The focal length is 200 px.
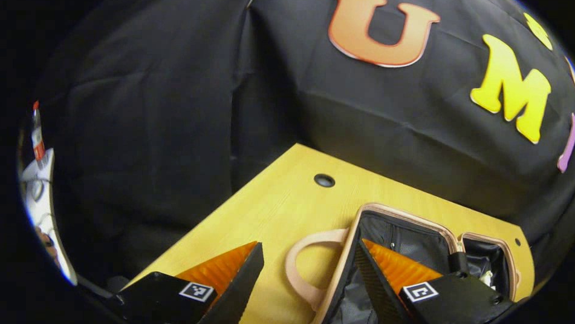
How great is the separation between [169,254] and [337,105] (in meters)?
0.516

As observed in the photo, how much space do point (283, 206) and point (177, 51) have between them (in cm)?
47.6

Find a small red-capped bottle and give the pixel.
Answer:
(37, 139)

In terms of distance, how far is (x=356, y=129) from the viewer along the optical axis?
0.489 metres

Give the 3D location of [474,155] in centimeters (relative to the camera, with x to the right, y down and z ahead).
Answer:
(53.4, -2.1, 35.6)

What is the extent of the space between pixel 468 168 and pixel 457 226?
204mm

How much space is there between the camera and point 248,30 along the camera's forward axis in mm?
416

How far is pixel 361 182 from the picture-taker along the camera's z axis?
0.451 metres

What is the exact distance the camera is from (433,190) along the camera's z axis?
0.460m

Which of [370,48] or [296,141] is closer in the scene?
[370,48]

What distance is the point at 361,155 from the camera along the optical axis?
515mm

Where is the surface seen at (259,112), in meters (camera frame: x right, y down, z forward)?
(-0.089, -0.168, 0.563)

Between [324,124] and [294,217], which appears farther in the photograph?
[324,124]

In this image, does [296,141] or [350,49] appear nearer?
[350,49]

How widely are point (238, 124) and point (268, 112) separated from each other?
101 mm

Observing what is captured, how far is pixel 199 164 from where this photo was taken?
20.80 inches

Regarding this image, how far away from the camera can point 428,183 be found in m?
0.461

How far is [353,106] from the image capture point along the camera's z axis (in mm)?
465
